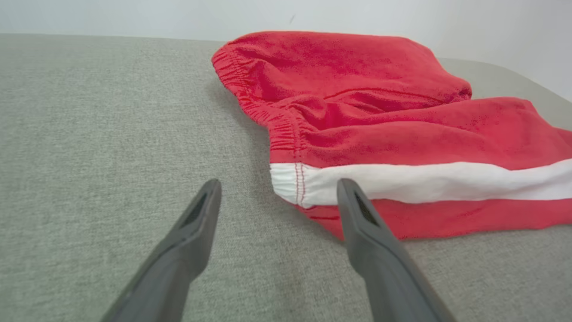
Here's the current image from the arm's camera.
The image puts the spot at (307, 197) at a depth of 0.141 meters.
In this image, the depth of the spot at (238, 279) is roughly 0.125 meters.
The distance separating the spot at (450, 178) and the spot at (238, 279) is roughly 0.126 meters.
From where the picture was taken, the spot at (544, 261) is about 0.181 meters away.
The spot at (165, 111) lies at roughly 0.194 meters from the camera.
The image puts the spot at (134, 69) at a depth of 0.235 meters.
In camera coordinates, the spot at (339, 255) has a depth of 0.146 meters.
